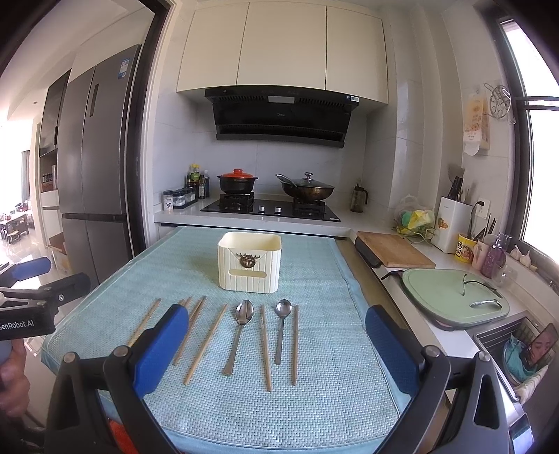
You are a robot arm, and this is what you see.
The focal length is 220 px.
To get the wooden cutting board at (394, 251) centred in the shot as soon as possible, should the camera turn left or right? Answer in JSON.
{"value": "right"}
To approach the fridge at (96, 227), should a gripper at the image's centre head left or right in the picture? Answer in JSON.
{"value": "left"}
